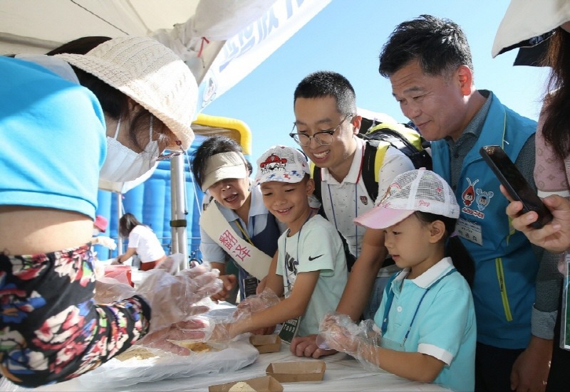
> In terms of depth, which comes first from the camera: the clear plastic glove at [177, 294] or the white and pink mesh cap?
clear plastic glove
